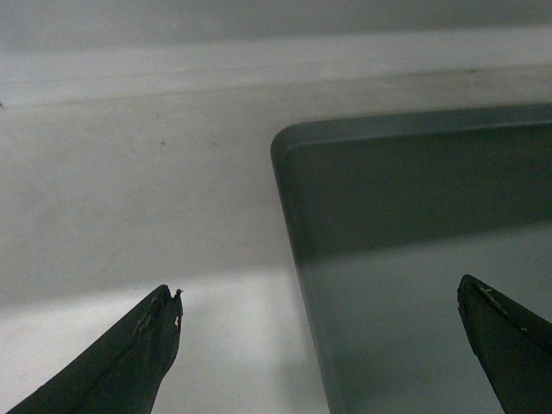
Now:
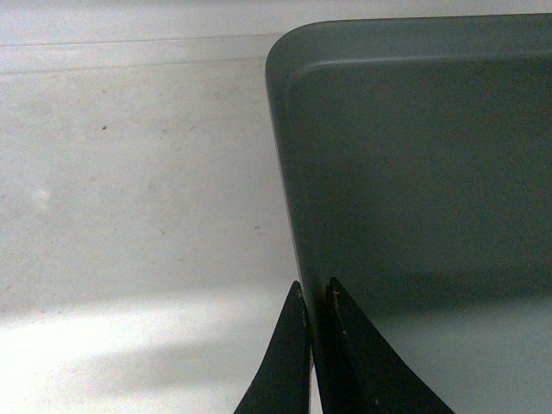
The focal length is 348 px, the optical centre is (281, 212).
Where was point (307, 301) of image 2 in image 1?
on the gripper
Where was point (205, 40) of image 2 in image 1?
[242, 72]
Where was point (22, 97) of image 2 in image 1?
[88, 121]
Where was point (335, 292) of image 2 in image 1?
on the gripper
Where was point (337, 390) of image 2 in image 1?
on the gripper
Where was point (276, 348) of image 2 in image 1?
on the gripper
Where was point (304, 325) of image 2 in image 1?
on the gripper
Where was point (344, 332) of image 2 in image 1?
on the gripper
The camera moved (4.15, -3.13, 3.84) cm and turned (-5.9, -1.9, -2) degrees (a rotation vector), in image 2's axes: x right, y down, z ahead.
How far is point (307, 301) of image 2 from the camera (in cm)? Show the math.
In image 1: it moves with the camera, so can't triangulate
Estimated depth ≈ 9.3 cm
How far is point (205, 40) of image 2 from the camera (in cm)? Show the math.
In image 1: (242, 72)
Lens distortion: small
Without the rotation = (242, 72) rotated by (5.9, 1.9, 2) degrees = (258, 28)
Shift in x = 258 − 205 = 53 px
Pixels from centre = 258 − 281 = -23 px
Depth = (focal length × move right − pixels from centre × move ahead) ÷ shift = (348 × 4.15 − (-23) × 3.84) ÷ 53 = (1444.2 − (-88.32)) ÷ 53 = 1532.52 ÷ 53 = 28.9 cm
